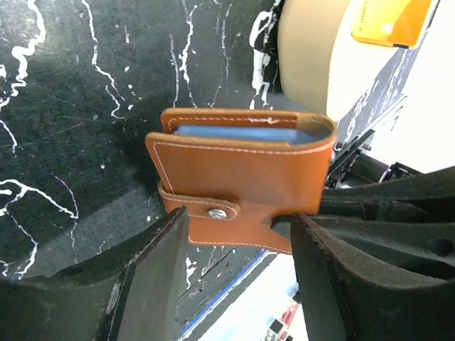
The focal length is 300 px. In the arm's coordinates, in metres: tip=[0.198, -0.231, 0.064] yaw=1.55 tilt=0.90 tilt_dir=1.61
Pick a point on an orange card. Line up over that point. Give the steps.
Orange card: pixel (391, 15)
Going straight down, the gripper lands at: (230, 208)
Error right in the image ~ 0.209 m
Error up in the image ~ 0.033 m
Image right, in the arm's axes = (cos(yaw), sin(yaw)) = (cos(1.55), sin(1.55)) = (0.021, 1.000)
Image up, in the arm's axes = (-sin(yaw), cos(yaw)) = (-1.000, 0.021)
Move = error right * image right + error up * image up = 0.209 * (0.021, 1.000) + 0.033 * (-1.000, 0.021) = (-0.029, 0.210) m
Goal = tip + move = (0.198, -0.231) + (-0.029, 0.210) = (0.169, -0.021) m
Distance to move = sqrt((-0.029)**2 + 0.210**2) = 0.212 m
Lined up already (within 0.02 m)? 0.212 >= 0.02, so no
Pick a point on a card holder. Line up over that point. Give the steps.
Card holder: pixel (247, 173)
Going straight down, the gripper lands at: (230, 208)
Error right in the image ~ 0.005 m
Error up in the image ~ 0.026 m
Image right, in the arm's axes = (cos(yaw), sin(yaw)) = (cos(1.55), sin(1.55)) = (0.021, 1.000)
Image up, in the arm's axes = (-sin(yaw), cos(yaw)) = (-1.000, 0.021)
Move = error right * image right + error up * image up = 0.005 * (0.021, 1.000) + 0.026 * (-1.000, 0.021) = (-0.026, 0.006) m
Goal = tip + move = (0.198, -0.231) + (-0.026, 0.006) = (0.172, -0.225) m
Distance to move = sqrt((-0.026)**2 + 0.006**2) = 0.027 m
Lined up already (within 0.02 m)? 0.027 >= 0.02, so no
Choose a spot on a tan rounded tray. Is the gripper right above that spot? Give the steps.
Tan rounded tray: pixel (309, 57)
Going straight down, the gripper lands at: (230, 208)
Error right in the image ~ 0.089 m
Error up in the image ~ 0.041 m
Image right, in the arm's axes = (cos(yaw), sin(yaw)) = (cos(1.55), sin(1.55)) = (0.021, 1.000)
Image up, in the arm's axes = (-sin(yaw), cos(yaw)) = (-1.000, 0.021)
Move = error right * image right + error up * image up = 0.089 * (0.021, 1.000) + 0.041 * (-1.000, 0.021) = (-0.039, 0.090) m
Goal = tip + move = (0.198, -0.231) + (-0.039, 0.090) = (0.159, -0.141) m
Distance to move = sqrt((-0.039)**2 + 0.090**2) = 0.098 m
Lined up (within 0.02 m)? 0.098 >= 0.02, so no
